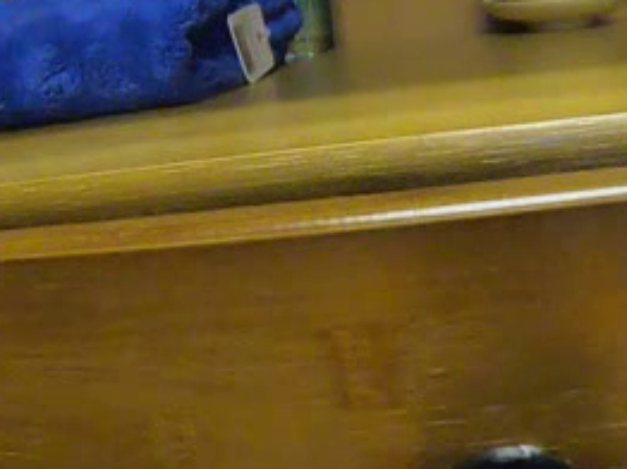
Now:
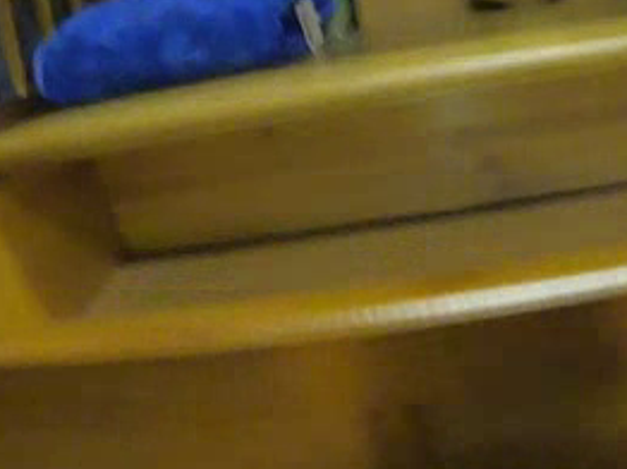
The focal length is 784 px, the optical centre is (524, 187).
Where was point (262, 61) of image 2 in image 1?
[160, 93]
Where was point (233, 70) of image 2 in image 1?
[121, 105]
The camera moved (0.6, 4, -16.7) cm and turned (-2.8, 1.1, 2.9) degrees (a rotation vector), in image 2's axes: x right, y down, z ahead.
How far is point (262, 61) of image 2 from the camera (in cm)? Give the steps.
Same point in image 1: (160, 93)
Lens distortion: too large to triangulate
Depth by eye ≈ 43.4 cm
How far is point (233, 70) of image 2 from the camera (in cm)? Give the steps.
Same point in image 1: (121, 105)
Lens distortion: too large to triangulate
Depth by eye ≈ 43.4 cm
